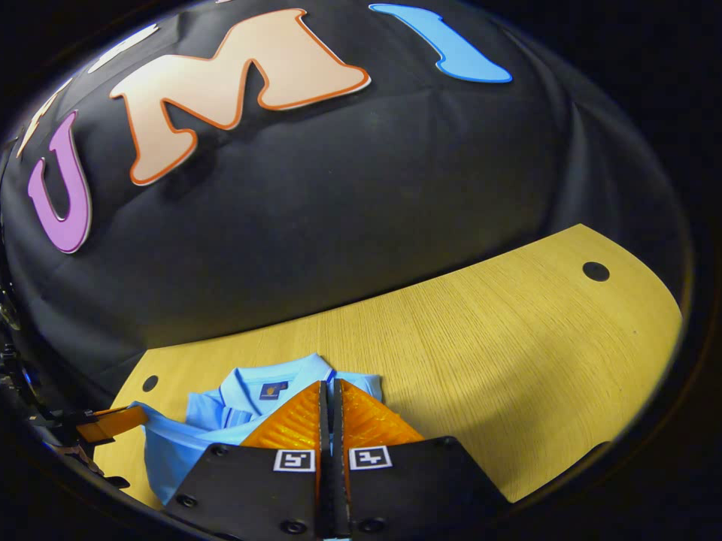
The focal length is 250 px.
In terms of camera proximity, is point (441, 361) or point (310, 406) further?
point (441, 361)

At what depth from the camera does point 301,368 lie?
269mm

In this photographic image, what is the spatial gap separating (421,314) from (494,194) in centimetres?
24.1

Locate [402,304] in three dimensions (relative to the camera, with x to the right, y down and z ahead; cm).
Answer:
(6.1, 5.6, 34.1)

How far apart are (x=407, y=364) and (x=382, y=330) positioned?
71 mm

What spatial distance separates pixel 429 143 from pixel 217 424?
487mm

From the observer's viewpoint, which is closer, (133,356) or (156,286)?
(156,286)

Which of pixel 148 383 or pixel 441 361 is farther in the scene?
pixel 148 383

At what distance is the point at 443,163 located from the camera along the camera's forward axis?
282 millimetres

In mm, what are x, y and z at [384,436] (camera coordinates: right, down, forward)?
(13, 77, 76)

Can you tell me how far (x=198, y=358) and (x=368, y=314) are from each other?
323 mm

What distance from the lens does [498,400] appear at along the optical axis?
0.550 feet

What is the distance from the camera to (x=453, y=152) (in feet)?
0.903

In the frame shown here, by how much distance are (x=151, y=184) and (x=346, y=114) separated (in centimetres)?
27.7

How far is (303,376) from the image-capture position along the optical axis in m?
0.257

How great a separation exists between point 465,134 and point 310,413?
38.0cm

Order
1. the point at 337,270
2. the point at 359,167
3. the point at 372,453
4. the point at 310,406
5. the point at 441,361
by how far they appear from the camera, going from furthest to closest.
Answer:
the point at 337,270 > the point at 359,167 > the point at 441,361 > the point at 310,406 > the point at 372,453

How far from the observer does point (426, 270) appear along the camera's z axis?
0.371 meters

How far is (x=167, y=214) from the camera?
241mm

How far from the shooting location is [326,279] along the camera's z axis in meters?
0.346

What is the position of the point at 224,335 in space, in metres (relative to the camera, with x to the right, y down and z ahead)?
(-0.252, 0.139, 0.381)

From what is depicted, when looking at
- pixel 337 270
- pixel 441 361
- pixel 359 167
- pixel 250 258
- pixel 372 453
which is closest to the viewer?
pixel 372 453

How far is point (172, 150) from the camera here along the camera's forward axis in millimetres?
195
